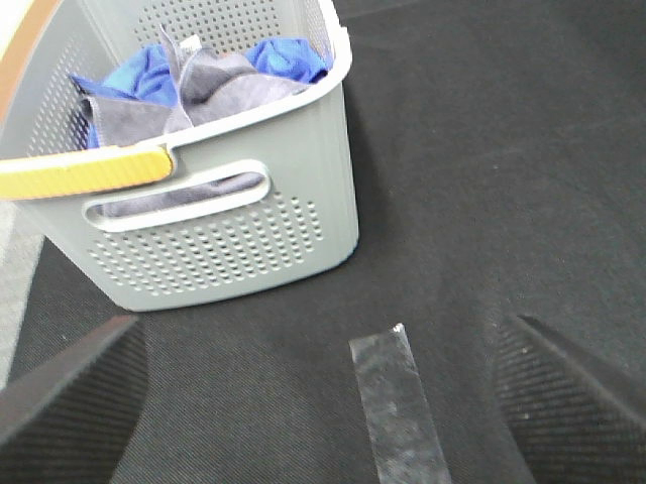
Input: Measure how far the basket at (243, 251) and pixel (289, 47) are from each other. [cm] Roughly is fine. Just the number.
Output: 25
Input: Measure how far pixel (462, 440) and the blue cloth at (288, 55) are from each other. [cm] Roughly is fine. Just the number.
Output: 38
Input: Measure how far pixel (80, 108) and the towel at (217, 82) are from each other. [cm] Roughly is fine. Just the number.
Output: 15
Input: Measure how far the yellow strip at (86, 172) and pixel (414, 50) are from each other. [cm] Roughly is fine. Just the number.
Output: 47
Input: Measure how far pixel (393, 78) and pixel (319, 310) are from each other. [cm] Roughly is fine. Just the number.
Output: 33
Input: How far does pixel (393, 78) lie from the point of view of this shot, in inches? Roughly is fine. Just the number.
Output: 24
